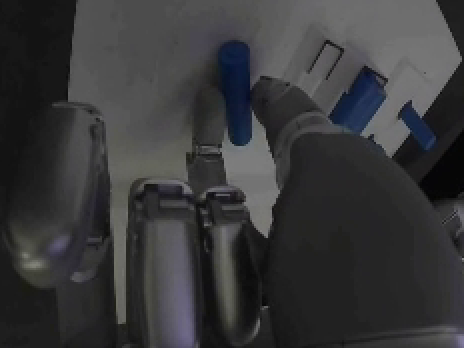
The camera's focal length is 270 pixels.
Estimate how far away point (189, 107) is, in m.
0.136
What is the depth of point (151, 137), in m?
0.135
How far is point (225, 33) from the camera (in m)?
0.121
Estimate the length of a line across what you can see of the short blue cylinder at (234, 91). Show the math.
Real span ≈ 5.2 cm
Edge pixels: (233, 40), (237, 144)
Apparent span = √((237 − 233)² + (144 − 40)²) = 104 px
